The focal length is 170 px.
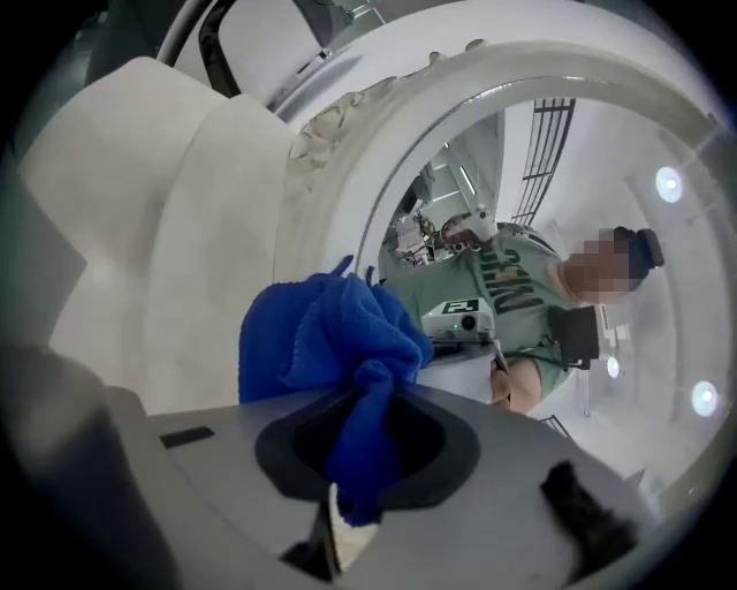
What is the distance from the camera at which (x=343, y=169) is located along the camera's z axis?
122mm

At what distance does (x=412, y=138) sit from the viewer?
12.3cm

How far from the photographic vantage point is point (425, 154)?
139 mm

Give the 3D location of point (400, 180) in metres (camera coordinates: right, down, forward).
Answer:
(0.027, -0.106, 0.144)

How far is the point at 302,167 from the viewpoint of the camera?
0.183m

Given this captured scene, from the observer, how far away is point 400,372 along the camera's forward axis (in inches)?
3.63

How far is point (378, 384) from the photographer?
8.5 cm

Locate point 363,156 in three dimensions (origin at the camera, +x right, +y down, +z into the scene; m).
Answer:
(-0.006, -0.108, 0.116)

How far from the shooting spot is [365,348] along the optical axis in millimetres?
93

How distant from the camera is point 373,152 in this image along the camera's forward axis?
0.117 metres

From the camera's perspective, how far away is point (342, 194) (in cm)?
12.2

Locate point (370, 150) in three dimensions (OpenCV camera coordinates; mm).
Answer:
(-1, -114, 115)
